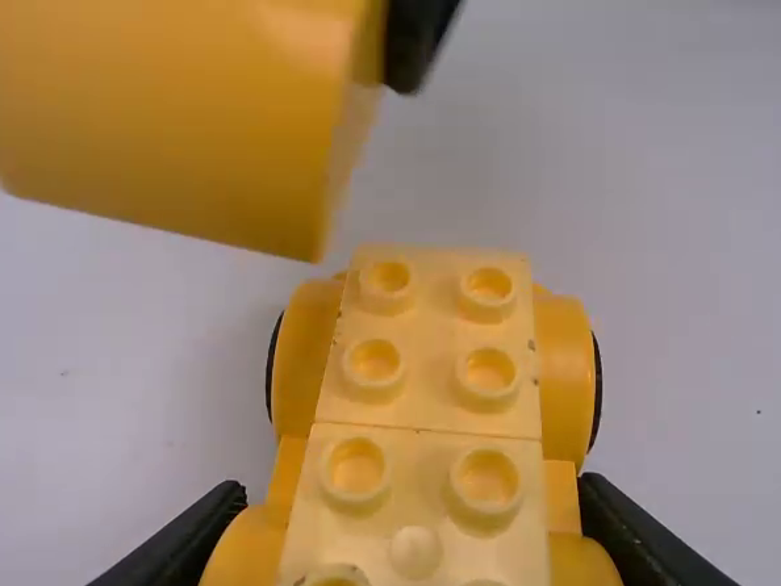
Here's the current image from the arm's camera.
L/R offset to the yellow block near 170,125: Left: 21 mm
